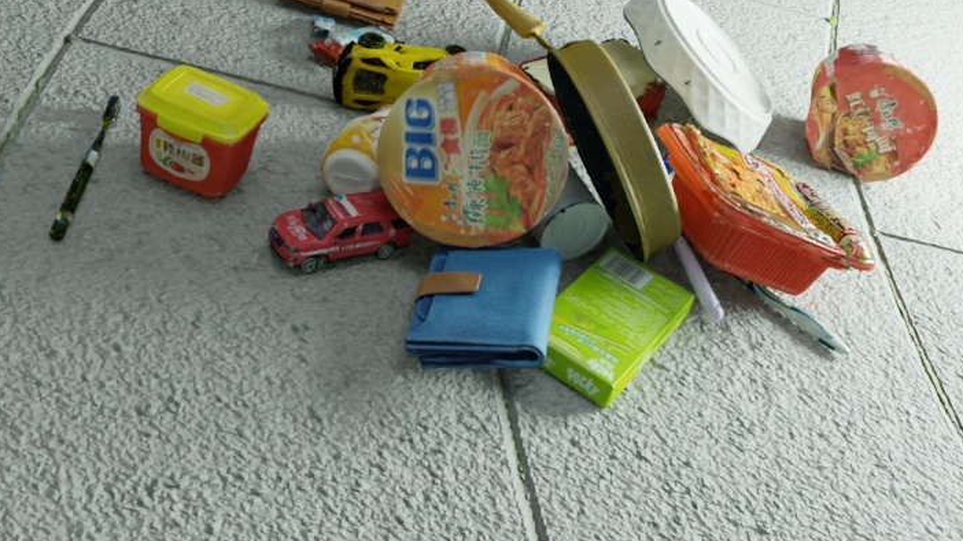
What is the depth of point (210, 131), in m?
0.987
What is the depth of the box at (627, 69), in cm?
127.3
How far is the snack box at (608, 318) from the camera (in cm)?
101.3
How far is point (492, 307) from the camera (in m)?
0.944
